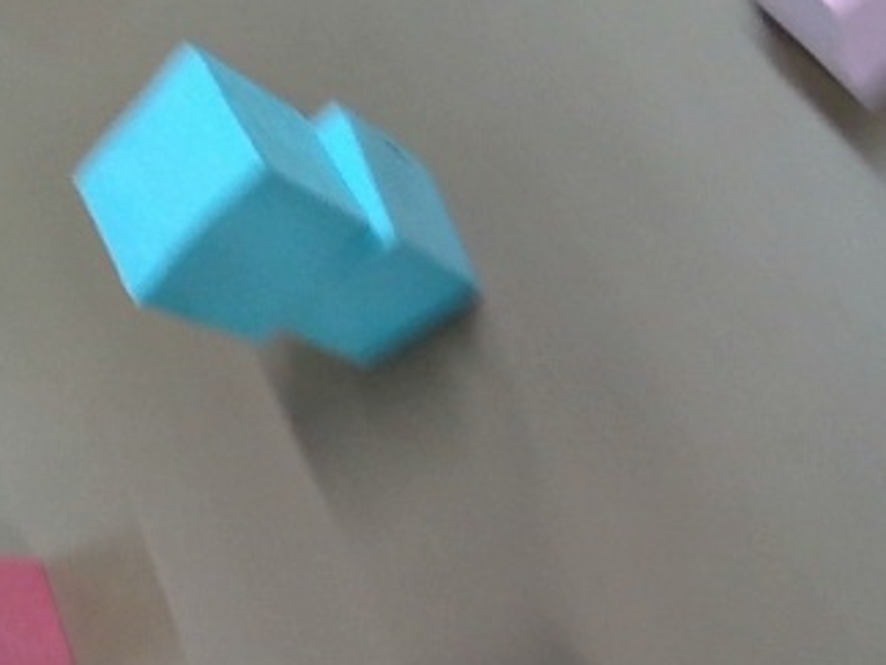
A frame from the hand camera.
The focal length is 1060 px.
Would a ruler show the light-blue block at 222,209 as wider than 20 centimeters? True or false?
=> false
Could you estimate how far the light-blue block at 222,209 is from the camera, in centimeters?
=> Somewhere near 32.0 centimeters.
